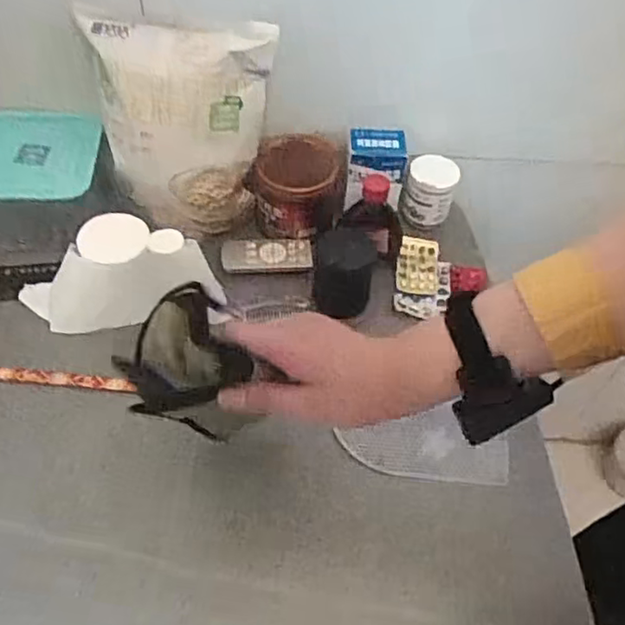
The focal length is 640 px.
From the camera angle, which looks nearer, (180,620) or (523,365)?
(523,365)

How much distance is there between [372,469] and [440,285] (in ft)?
0.831

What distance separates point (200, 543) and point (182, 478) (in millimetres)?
67

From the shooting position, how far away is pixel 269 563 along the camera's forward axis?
600 mm

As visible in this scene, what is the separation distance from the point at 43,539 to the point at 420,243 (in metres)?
0.526

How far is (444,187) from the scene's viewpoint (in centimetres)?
77.9

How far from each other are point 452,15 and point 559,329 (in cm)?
44.7

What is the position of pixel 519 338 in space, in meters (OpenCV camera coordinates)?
(0.140, 0.017, 0.434)

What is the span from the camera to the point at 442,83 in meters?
0.821

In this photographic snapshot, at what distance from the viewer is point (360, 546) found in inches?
24.09

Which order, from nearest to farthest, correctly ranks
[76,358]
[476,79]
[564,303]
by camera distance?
1. [564,303]
2. [76,358]
3. [476,79]

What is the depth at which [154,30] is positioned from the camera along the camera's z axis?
65.8 centimetres

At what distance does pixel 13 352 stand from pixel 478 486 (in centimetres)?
52.8

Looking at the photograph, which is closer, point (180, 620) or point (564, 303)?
point (564, 303)

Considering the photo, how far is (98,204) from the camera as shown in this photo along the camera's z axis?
79.0 centimetres

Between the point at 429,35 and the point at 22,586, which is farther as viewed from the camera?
the point at 429,35

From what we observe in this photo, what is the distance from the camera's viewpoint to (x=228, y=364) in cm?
43.2

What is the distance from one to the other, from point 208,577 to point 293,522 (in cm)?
9.2

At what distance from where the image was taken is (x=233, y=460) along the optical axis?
25.21 inches

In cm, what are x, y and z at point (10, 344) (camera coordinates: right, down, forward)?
(-34.5, 3.7, 73.5)

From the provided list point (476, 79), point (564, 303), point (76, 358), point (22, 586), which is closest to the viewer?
point (564, 303)

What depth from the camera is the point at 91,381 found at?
68.0 centimetres

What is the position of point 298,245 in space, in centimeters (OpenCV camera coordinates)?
(-1.8, -8.3, 79.3)
